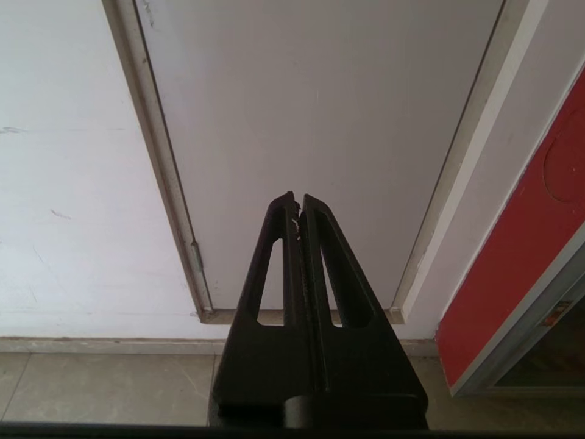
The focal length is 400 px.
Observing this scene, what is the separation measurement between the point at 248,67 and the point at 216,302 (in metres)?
0.676

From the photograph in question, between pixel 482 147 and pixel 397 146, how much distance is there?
5.55 inches

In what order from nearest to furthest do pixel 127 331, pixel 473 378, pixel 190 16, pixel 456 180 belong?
pixel 190 16, pixel 456 180, pixel 473 378, pixel 127 331

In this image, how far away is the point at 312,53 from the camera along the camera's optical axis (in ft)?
2.044

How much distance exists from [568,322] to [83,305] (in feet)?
3.694

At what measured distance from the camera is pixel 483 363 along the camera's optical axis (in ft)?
2.877

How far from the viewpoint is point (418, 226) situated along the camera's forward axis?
896 mm

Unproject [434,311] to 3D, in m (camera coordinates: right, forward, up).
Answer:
(0.367, 1.064, -0.240)

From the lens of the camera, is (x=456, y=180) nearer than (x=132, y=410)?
Yes

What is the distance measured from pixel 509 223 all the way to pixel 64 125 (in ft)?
2.735

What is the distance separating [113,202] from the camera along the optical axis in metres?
0.787

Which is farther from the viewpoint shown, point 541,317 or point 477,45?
point 541,317

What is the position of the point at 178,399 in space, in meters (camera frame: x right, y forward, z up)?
(-0.318, 1.072, -0.500)

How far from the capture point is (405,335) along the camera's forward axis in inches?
44.97

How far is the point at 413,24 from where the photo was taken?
0.600m

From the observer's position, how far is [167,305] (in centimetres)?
104.5

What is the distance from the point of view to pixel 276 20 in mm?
587

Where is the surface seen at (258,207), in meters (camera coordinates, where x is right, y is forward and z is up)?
(-0.075, 0.842, 0.026)

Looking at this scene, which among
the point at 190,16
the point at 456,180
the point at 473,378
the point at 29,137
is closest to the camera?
the point at 190,16

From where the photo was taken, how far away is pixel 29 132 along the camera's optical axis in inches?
26.48

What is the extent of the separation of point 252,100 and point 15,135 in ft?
1.413

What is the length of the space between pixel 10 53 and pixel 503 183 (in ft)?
2.824
